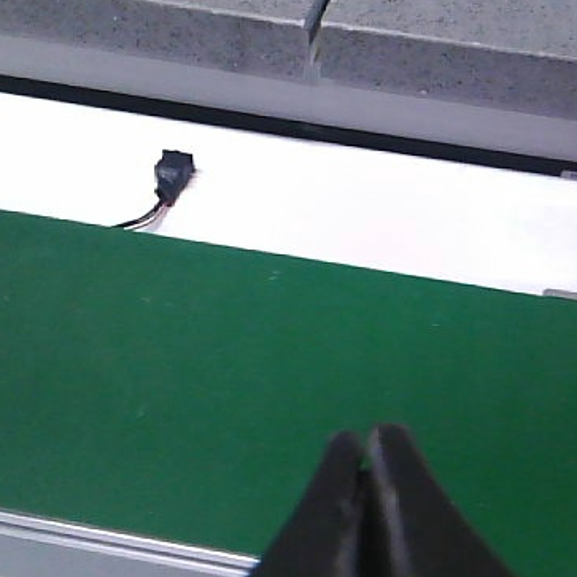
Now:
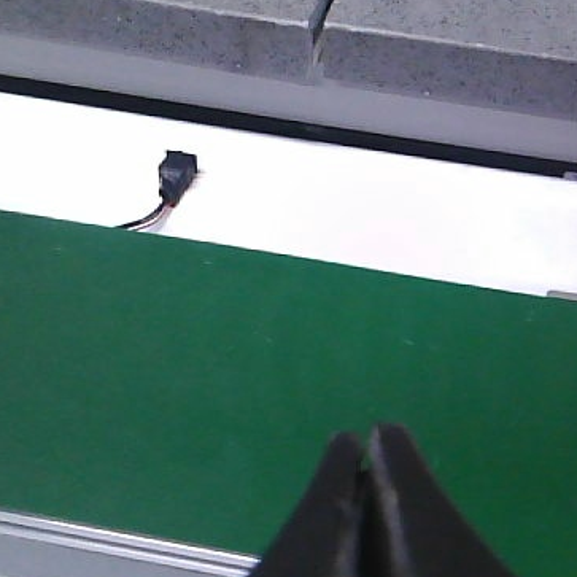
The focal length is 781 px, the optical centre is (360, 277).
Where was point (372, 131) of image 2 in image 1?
[370, 130]
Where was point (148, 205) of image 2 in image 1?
[145, 205]
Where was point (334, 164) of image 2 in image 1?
[332, 163]
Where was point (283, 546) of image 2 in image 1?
on the gripper
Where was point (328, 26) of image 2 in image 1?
[324, 25]
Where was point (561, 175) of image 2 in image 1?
[558, 174]
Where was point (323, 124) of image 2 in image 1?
[320, 123]
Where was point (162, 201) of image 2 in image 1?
[159, 200]
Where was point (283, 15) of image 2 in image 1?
[280, 14]
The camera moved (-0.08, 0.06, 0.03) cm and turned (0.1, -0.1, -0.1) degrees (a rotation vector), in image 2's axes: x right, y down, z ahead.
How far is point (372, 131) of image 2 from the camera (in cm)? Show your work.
Match in image 1: (370, 130)
Lens distortion: small
Without the rotation = (370, 130) rotated by (-0.1, 0.1, 0.1) degrees = (372, 131)
Shift in x = 372 - 372 = 0 px, too small to triangulate
Depth ≈ 54.8 cm
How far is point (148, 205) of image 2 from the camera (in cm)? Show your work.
Match in image 1: (145, 205)
Lens distortion: small
Without the rotation = (145, 205) rotated by (-0.1, 0.1, 0.1) degrees = (147, 206)
Shift in x = 147 - 148 = -1 px, too small to triangulate
Depth ≈ 50.3 cm
